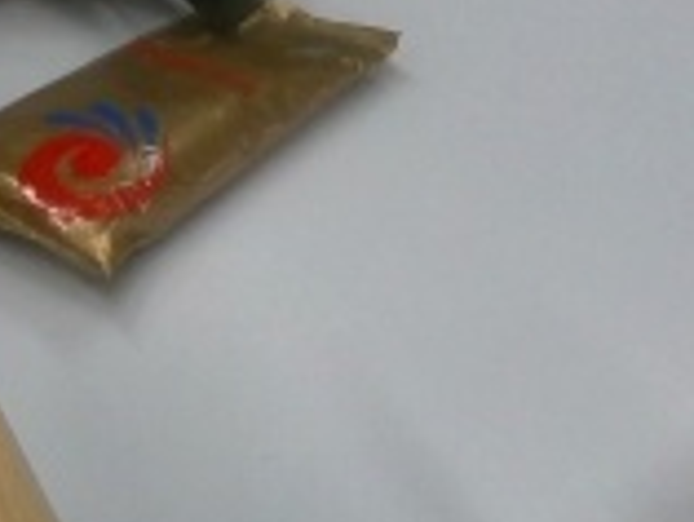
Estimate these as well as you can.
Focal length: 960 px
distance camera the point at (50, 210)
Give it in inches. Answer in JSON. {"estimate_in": 12.0}
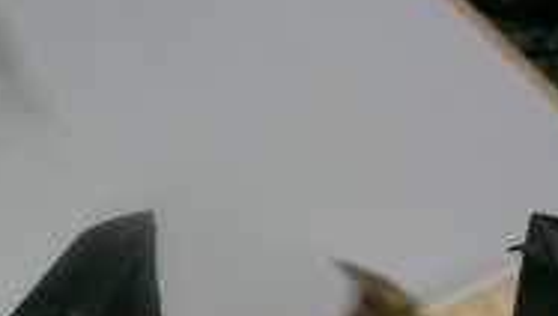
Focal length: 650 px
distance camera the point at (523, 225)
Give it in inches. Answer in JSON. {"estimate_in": 16.4}
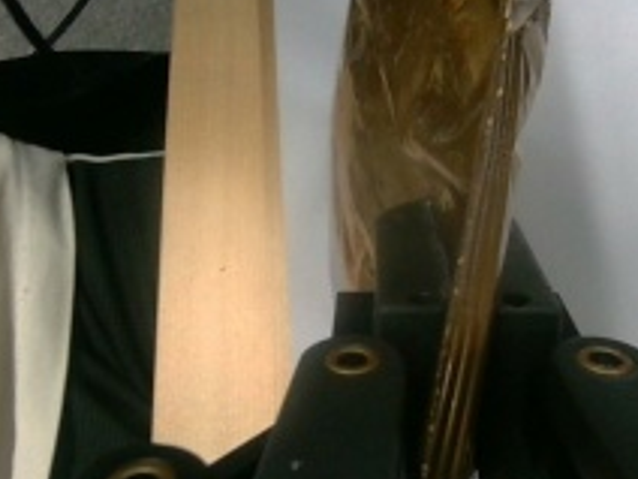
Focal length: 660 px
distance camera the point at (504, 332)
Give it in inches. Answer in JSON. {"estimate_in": 3.2}
